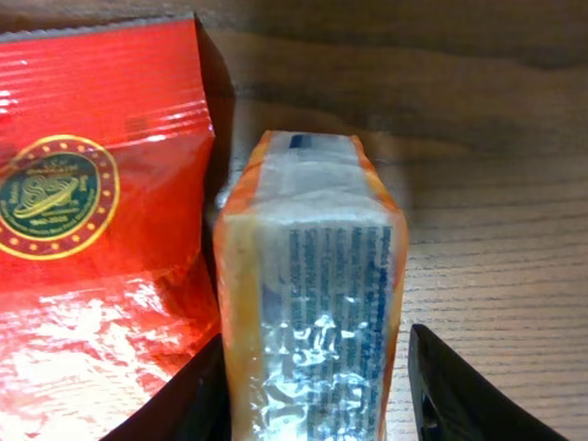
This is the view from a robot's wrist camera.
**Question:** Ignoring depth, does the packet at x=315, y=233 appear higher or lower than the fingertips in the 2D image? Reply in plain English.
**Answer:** The packet at x=315, y=233 is higher in the 2D image.

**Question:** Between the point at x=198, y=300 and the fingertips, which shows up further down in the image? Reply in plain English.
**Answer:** In the image, the fingertips appear further down.

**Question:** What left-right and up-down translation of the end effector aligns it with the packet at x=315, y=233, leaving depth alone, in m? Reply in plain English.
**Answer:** To face the packet head-on, the hand should translate 0.001 m to the right and 0.045 m up.

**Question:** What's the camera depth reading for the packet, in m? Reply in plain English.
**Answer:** The photo places the packet at a depth of 0.058 m.

